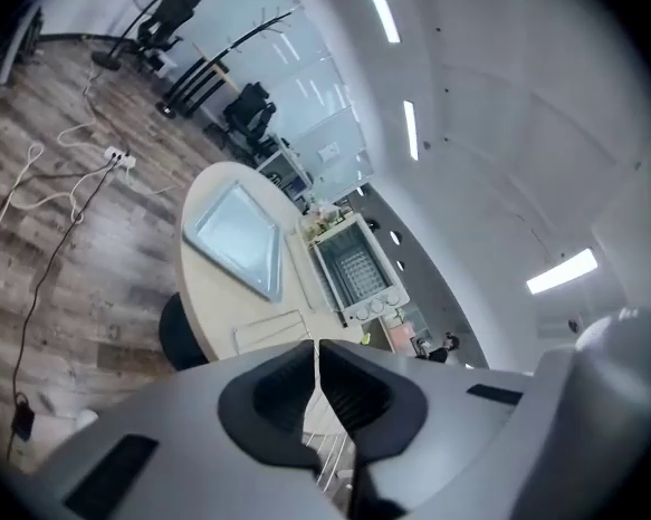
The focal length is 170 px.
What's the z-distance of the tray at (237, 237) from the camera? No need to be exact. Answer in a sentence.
The camera sees the tray at (237, 237) at a depth of 0.32m.
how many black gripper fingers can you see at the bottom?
there are two black gripper fingers.
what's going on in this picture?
a gripper is pointed at a pale table holding a tray and a small oven, in a room with a wood-look floor, black office chairs and cables lying around.
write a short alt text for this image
tilted fisheye view from a gripper over a pale round-edged table with a shiny tray and a small white oven.
